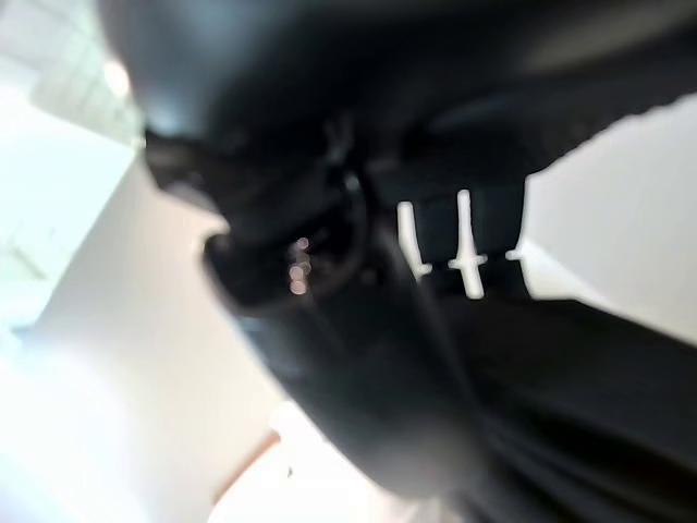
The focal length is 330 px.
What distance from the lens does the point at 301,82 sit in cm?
4.9

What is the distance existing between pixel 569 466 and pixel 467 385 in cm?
2.6

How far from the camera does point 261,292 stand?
6.2cm

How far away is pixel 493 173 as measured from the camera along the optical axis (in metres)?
0.066

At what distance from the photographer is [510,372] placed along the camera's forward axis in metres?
0.081

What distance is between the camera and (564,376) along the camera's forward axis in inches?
3.02

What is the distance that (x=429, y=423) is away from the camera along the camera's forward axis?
75 millimetres

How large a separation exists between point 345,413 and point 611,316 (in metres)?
0.075

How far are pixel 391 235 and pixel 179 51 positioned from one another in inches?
1.76

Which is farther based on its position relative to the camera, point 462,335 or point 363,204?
point 462,335

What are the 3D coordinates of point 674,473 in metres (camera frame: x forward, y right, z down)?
(0.063, 0.065, 0.040)

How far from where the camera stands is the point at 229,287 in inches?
2.44

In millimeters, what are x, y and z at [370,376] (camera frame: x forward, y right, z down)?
(70, 5, 22)

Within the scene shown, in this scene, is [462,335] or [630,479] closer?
[630,479]

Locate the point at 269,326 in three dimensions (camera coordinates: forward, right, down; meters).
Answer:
(0.061, -0.015, 0.010)

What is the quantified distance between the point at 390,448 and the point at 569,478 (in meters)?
0.040

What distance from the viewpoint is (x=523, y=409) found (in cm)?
7.6

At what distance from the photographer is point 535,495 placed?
0.257ft

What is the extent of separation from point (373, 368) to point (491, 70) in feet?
0.189

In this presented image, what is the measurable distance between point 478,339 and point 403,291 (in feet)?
0.113
